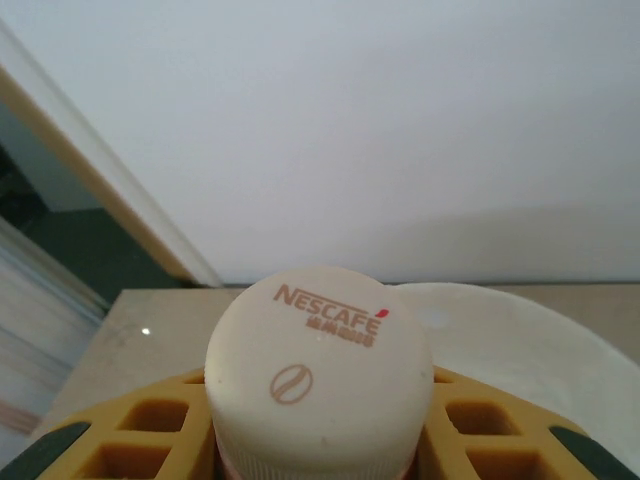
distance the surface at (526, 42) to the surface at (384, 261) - 14.5 inches
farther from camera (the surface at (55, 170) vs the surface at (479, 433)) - The surface at (55, 170)
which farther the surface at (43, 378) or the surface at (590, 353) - The surface at (43, 378)
